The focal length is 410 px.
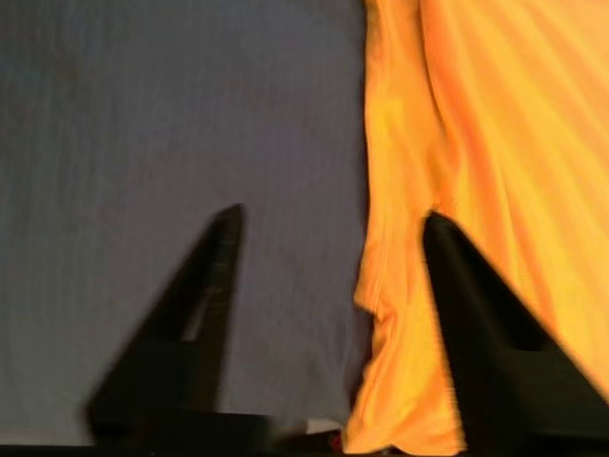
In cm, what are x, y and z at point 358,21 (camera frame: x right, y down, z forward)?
(3.1, -11.8, 23.6)

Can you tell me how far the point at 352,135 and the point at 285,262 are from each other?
3.13 inches

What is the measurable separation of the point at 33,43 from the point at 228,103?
87mm

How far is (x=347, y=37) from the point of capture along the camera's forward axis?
0.233 meters

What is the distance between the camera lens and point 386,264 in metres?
0.244

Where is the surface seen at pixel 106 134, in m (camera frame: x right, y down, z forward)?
(-0.091, -0.043, 0.187)

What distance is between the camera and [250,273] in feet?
0.697

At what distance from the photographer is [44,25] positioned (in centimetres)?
18.0

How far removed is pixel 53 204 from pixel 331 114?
0.143 meters

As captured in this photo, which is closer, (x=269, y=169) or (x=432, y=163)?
(x=269, y=169)

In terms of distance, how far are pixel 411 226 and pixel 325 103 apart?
9.1cm

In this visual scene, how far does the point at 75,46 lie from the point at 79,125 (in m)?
0.035

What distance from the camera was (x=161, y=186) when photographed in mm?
195

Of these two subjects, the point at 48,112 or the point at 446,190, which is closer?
the point at 48,112

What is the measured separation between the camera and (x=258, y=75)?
209 mm

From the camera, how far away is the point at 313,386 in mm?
237

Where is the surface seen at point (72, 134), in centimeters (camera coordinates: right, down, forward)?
(-10.4, -4.2, 18.3)

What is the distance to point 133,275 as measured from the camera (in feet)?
0.636

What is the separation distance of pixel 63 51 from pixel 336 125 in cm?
13.4

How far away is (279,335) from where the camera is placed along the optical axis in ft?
0.724
